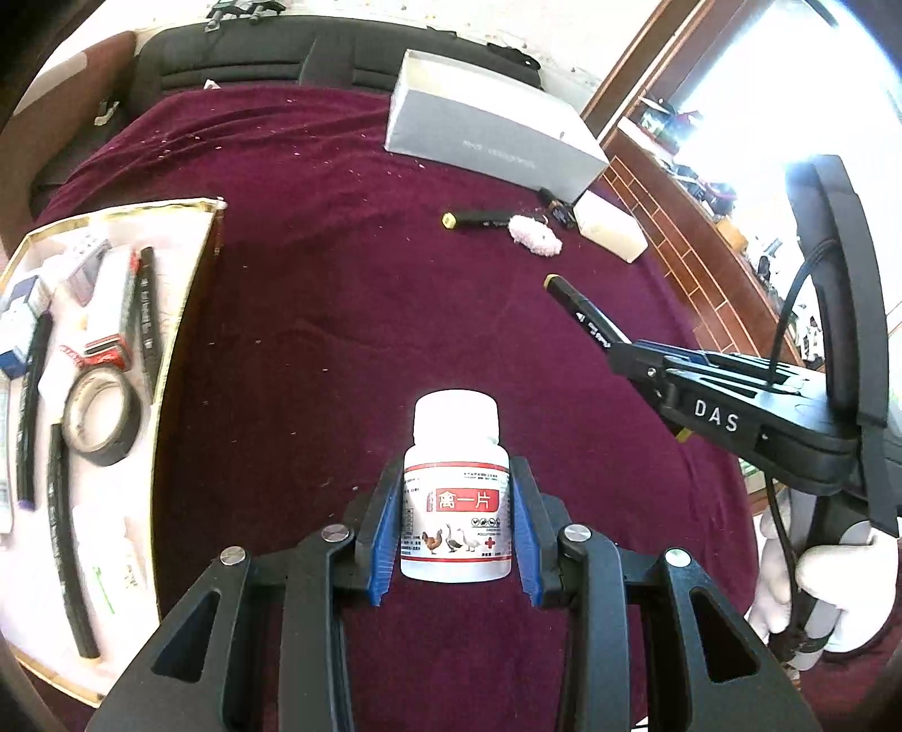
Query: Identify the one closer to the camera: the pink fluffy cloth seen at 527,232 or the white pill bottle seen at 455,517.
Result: The white pill bottle
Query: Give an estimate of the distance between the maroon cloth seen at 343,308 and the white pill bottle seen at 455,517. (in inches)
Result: 6.8 inches
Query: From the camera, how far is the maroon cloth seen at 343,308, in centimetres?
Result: 22.2 centimetres
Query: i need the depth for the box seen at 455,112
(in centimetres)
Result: 29.6 centimetres
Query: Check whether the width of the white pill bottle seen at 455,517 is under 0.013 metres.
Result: No
